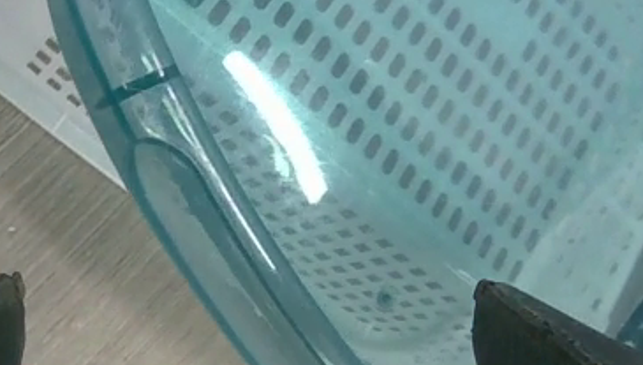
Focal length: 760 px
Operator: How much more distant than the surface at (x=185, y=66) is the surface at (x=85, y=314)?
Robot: About 83 mm.
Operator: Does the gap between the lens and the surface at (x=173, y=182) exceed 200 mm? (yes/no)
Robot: No.
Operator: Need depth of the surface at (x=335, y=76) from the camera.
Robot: About 281 mm.
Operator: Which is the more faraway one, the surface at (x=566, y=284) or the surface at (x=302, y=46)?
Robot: The surface at (x=566, y=284).
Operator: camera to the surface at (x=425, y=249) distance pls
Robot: About 302 mm.
